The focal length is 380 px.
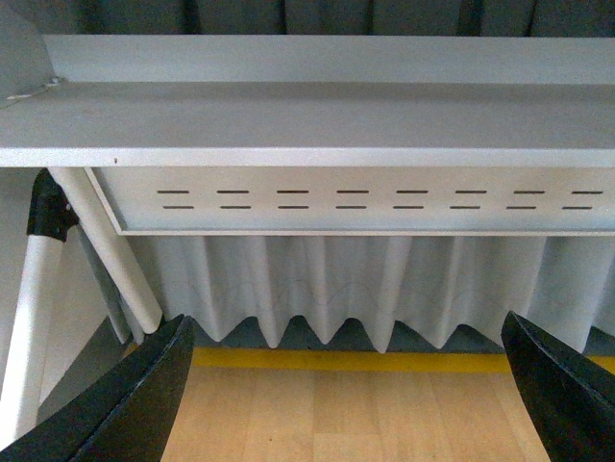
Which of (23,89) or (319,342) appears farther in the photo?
(319,342)

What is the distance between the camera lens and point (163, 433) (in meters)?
0.084

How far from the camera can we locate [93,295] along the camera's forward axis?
0.693m

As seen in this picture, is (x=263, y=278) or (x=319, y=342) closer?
(x=263, y=278)

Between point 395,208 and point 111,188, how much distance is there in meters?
0.412

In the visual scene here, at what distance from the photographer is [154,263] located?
27.40 inches

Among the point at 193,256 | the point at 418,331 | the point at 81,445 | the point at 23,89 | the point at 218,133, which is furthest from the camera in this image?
the point at 418,331

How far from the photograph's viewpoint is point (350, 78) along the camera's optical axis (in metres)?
0.499

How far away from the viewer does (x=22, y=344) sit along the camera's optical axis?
0.458m

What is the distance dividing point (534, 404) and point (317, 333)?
72.6cm

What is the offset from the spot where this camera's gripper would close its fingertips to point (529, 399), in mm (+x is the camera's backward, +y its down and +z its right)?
(14, 16, 42)

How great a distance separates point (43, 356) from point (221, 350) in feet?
1.281

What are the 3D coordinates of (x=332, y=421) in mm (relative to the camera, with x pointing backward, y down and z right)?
(-692, 334, 45)

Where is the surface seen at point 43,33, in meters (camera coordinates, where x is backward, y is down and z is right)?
(-0.472, -0.252, -0.327)

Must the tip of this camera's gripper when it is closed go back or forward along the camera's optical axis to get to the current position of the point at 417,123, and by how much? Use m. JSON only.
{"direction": "forward", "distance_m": 0.315}

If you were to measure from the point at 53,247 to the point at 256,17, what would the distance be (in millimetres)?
402

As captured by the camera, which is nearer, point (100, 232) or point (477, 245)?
point (100, 232)

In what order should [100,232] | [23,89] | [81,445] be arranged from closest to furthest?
[81,445] → [23,89] → [100,232]

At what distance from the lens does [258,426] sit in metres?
0.683

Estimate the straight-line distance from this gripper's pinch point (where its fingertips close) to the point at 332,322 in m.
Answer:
0.695

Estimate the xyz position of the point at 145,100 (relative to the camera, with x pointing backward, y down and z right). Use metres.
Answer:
(-0.474, -0.169, -0.201)

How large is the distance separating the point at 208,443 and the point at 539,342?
70.1 cm

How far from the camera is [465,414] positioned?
0.701 meters

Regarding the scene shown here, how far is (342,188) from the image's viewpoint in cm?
53.9

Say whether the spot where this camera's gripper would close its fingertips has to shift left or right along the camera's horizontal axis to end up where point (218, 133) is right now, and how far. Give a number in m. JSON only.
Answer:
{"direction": "left", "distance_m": 0.100}

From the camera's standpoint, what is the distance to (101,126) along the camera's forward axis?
41.1 cm

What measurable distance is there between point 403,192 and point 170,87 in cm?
34.5
